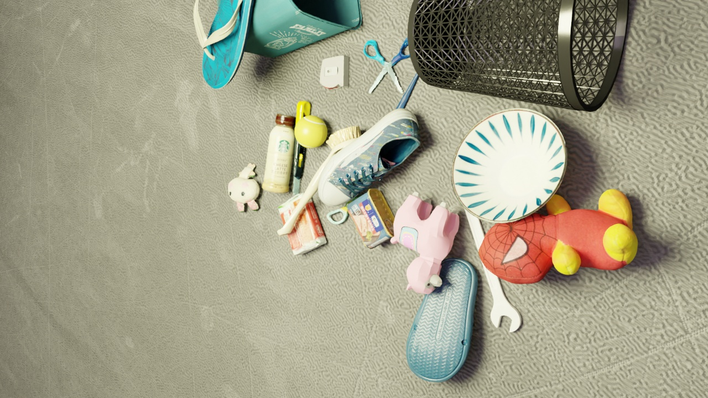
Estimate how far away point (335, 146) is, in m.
0.96
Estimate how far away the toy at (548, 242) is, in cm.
72.9
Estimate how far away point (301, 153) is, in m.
1.04
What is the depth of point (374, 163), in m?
0.87
